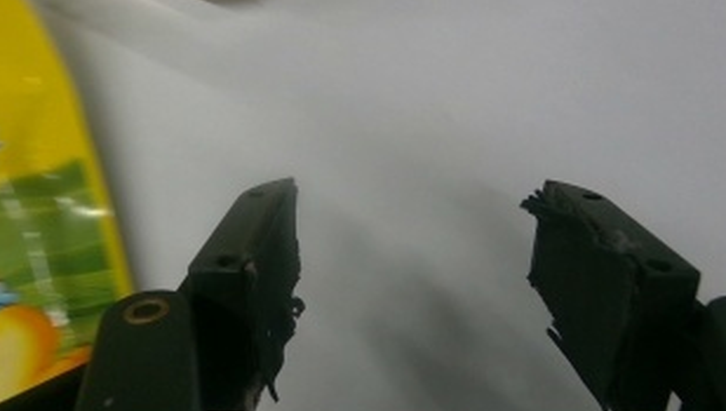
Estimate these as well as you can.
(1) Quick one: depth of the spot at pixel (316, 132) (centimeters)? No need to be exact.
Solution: Roughly 16 cm.
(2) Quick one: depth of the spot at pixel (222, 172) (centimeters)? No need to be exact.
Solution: Roughly 16 cm.
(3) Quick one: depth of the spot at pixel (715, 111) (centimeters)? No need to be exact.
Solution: Roughly 16 cm.
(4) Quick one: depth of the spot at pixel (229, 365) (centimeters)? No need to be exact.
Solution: Roughly 8 cm.
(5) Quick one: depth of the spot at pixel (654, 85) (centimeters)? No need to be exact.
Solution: Roughly 16 cm.
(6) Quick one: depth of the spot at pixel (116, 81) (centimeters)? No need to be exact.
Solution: Roughly 18 cm.
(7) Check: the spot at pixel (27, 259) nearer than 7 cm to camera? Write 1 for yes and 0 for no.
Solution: 0
